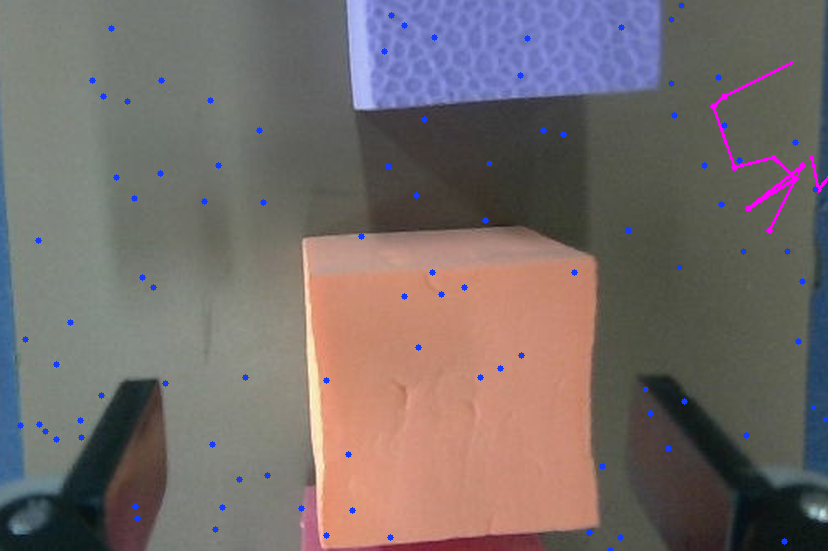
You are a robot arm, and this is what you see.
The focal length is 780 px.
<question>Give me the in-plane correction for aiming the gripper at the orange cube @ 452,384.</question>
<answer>right by 1.1 centimetres, up by 0.6 centimetres</answer>
